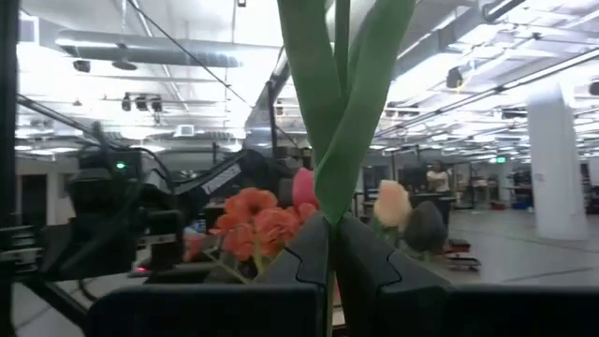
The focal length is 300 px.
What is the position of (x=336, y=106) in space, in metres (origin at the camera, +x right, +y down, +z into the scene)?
(0.011, -0.020, 0.094)

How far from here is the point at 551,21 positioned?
3.75m

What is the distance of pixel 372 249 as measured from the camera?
74 millimetres

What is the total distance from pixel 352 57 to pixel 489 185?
6.11 metres

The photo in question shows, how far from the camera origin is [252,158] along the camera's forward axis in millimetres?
616

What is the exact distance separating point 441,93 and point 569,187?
2250 millimetres

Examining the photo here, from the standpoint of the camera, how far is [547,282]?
9.948ft

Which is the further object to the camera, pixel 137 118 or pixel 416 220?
pixel 137 118

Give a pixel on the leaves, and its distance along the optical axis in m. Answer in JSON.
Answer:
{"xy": [360, 111], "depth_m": 0.093}

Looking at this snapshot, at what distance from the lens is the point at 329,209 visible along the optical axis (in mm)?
98

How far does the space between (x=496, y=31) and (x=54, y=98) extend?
6026 mm

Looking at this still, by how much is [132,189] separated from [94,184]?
4.3cm

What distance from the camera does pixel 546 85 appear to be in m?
4.40

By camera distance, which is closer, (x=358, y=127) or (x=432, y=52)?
(x=358, y=127)

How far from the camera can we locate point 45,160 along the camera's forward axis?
4073mm

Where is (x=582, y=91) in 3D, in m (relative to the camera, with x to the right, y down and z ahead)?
(4.255, -1.178, 4.532)

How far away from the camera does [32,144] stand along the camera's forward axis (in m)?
4.32
